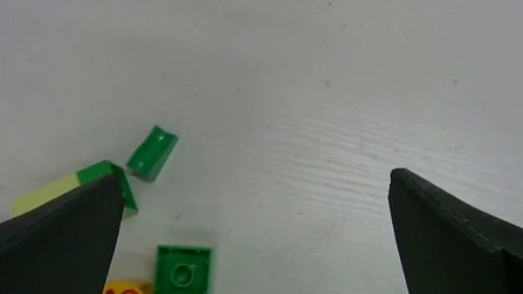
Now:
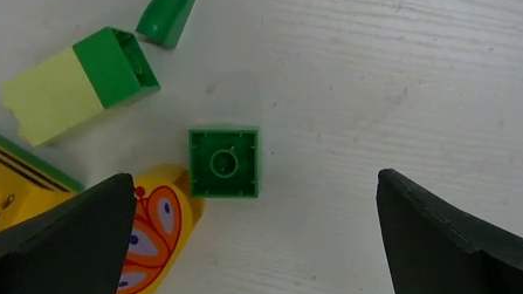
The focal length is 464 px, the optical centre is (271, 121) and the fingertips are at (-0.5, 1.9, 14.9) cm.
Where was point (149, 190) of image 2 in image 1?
[117, 292]
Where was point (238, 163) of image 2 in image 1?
[194, 275]
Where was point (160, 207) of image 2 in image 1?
out of view
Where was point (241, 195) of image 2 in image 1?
out of view
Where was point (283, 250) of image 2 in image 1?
out of view
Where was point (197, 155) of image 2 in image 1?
[161, 266]
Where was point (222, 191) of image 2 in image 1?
out of view
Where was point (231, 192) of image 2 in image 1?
out of view
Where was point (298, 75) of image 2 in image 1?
[249, 209]
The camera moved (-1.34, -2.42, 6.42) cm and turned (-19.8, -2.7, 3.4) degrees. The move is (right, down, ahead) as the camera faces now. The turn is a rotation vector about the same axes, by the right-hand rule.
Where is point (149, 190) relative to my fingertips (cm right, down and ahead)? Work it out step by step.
Same point in image 1: (117, 292)
Lens distortion: small
With the camera's turn undone = (117, 292) rotated by (19.8, 2.7, -3.4) degrees = (155, 131)
Shift in y = 131 - 190 = -59 px
Pixels from centre = 131 - 121 = 10 px
Depth = (focal length × move down - pixels from centre × move ahead) / shift = (464 × (-2.42) - 10 × 6.42) / (-59) = (-1122.88 - 64.2) / (-59) = -1187.08 / (-59) = 20.1 cm
Right of the camera = (x - centre x) × depth / focal length = (149 - 271) × 20.1 / 464 = -5.3 cm
Down from the camera = (y - centre y) × depth / focal length = (190 - 121) × 20.1 / 464 = 3.0 cm
Offset = (right, down, depth) - fingertips = (-5.3, 3.0, 20.1) - (-0.5, 1.9, 14.9) = (-4.8, 1.1, 5.2) cm
Between the fingers? no
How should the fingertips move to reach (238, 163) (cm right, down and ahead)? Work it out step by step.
Same point in image 1: (194, 275)
Lens distortion: small
With the camera's turn undone = (194, 275) rotated by (19.8, 2.7, -3.4) degrees = (224, 112)
Shift in y = 112 - 163 = -51 px
Pixels from centre = 112 - 121 = -9 px
Depth = (focal length × move down - pixels from centre × move ahead) / shift = (464 × (-2.42) - (-9) × 6.42) / (-51) = (-1122.88 - (-57.78)) / (-51) = -1065.1 / (-51) = 20.9 cm
Right of the camera = (x - centre x) × depth / focal length = (238 - 271) × 20.9 / 464 = -1.5 cm
Down from the camera = (y - centre y) × depth / focal length = (163 - 121) × 20.9 / 464 = 1.9 cm
Offset = (right, down, depth) - fingertips = (-1.5, 1.9, 20.9) - (-0.5, 1.9, 14.9) = (-1.0, 0.0, 6.0) cm
Between the fingers? no
